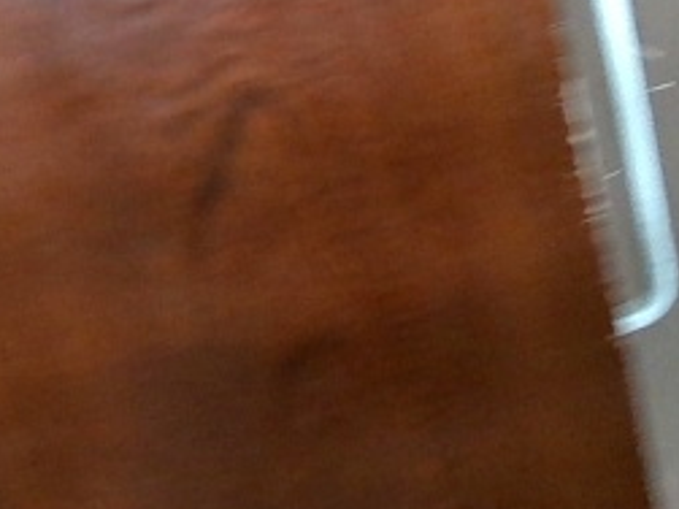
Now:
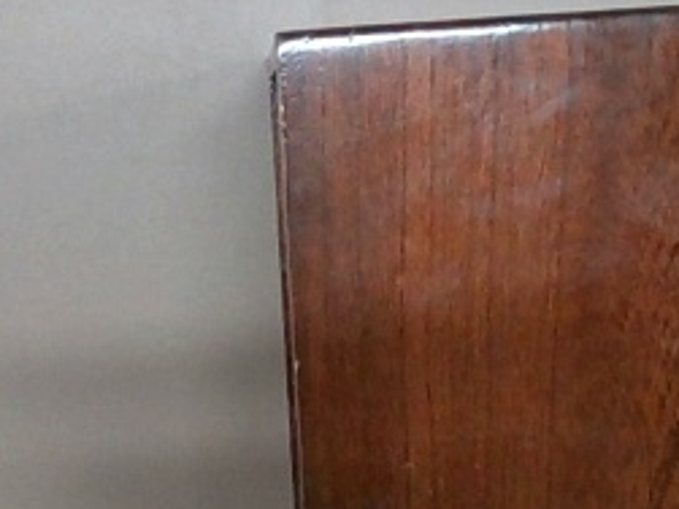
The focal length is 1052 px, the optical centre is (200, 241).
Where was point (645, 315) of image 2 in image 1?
[127, 88]
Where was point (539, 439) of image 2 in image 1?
[61, 238]
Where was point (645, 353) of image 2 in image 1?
[139, 127]
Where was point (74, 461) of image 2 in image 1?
out of view
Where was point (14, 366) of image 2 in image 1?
out of view
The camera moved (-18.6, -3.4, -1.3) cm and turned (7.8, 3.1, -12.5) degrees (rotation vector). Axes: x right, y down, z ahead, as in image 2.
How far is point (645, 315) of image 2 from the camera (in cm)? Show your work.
Match in image 1: (127, 88)
Lens distortion: small
With the camera's turn undone = (127, 88) rotated by (-7.8, -3.1, 12.5) degrees = (90, 213)
Shift in x = 90 - 645 = -555 px
Pixels from centre = 90 - 200 = -110 px
Depth = (focal length * move right - pixels from centre * move ahead) / shift = (1052 * (-18.6) - (-110) * (-1.3)) / (-555) = (-19567.2 - 143) / (-555) = -19710.2 / (-555) = 35.5 cm
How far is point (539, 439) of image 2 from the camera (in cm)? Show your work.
Match in image 1: (61, 238)
Lens distortion: small
With the camera's turn undone = (61, 238) rotated by (-7.8, -3.1, 12.5) degrees = (-10, 345)
Shift in x = -10 - 539 = -549 px
Pixels from centre = -10 - 200 = -210 px
Depth = (focal length * move right - pixels from centre * move ahead) / shift = (1052 * (-18.6) - (-210) * (-1.3)) / (-549) = (-19567.2 - 273) / (-549) = -19840.2 / (-549) = 36.1 cm
